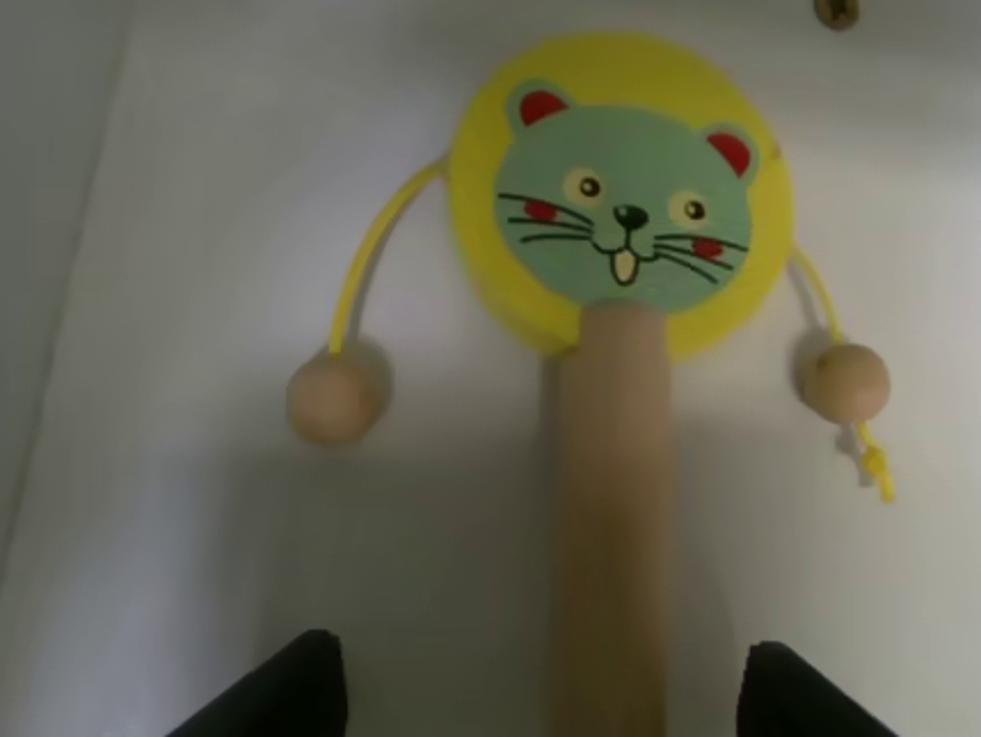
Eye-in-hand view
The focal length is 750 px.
Find the gripper-frame vertical offset from the pointing axis to the wooden rattle drum at x=618, y=168.
1) 5.5 centimetres down
2) 5.5 centimetres up

2

What's the horizontal offset of the wooden rattle drum at x=618, y=168 from the tool tip in this view?

1.0 centimetres to the right

How far must the end effector move forward until its tips are level with the wooden rattle drum at x=618, y=168?
1) 12.4 centimetres
2) 23.0 centimetres
3) 6.7 centimetres
4) 3.6 centimetres

4

